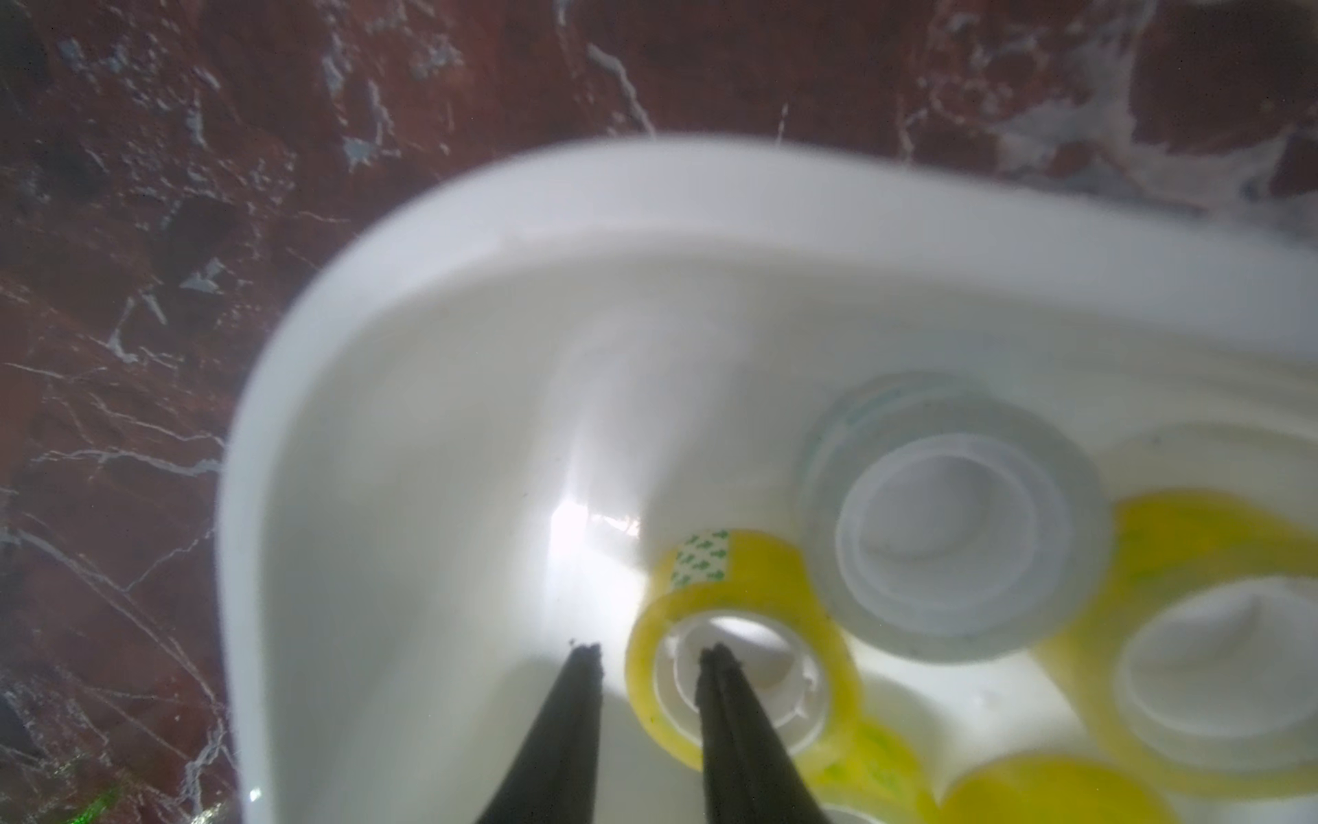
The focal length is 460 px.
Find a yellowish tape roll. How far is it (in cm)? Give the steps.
Location: (730, 593)
Edges: (628, 644), (849, 656)
Apparent size = sqrt((849 - 628)^2 + (656 - 644)^2) = 221 px
Real size: about 4.5 cm
Distance from the camera = focal length * real size / apparent size = 460 * 4.5 / 221 = 9.4 cm
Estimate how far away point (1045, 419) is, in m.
0.09
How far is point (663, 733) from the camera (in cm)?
10.2
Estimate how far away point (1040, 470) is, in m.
0.08
